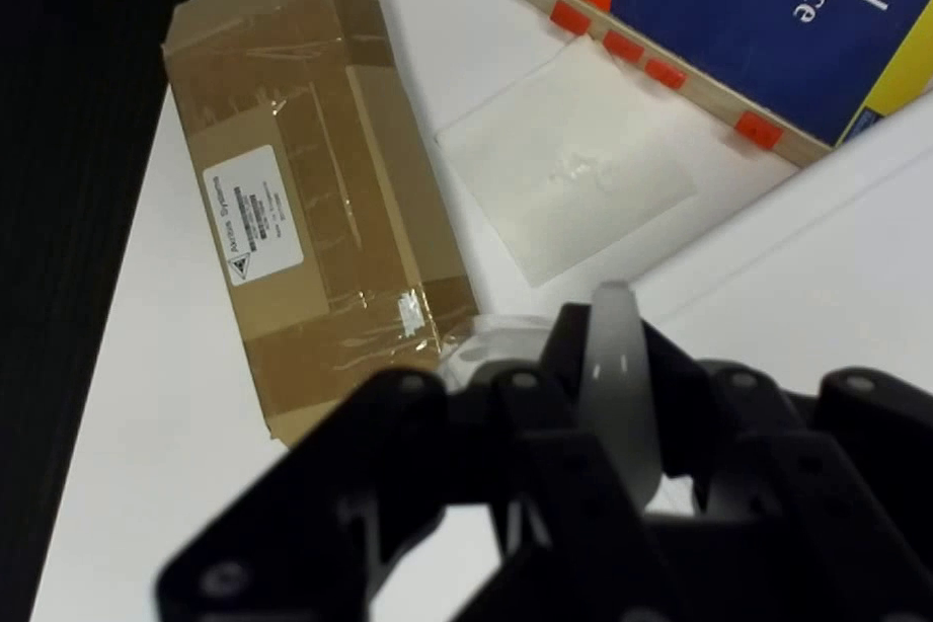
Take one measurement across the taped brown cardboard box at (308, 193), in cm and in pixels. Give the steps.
Actual span ≈ 13.9 cm
Endpoints: (211, 224), (427, 157)
Span in pixels = √((427 − 211)² + (224 − 157)²) = 226 px
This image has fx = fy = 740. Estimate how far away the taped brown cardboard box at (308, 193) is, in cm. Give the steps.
Depth = focal length × actual span / span in pixels = 740 × 13.9 / 226 = 45.5 cm
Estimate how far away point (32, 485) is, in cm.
132.5
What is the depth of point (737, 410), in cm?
11.7
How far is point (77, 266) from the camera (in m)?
1.351
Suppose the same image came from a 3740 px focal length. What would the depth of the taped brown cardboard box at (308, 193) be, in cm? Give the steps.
Depth = focal length × actual span / span in pixels = 3740 × 13.9 / 226 = 230.0 cm
